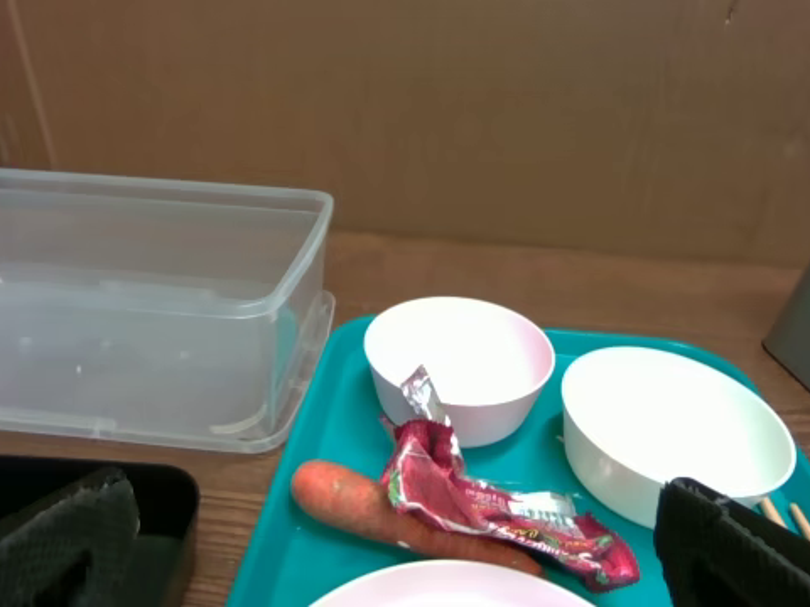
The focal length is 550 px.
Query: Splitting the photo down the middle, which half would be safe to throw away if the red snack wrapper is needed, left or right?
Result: Left.
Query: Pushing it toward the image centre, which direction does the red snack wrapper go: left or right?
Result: Left.
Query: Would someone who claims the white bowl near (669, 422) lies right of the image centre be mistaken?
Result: No.
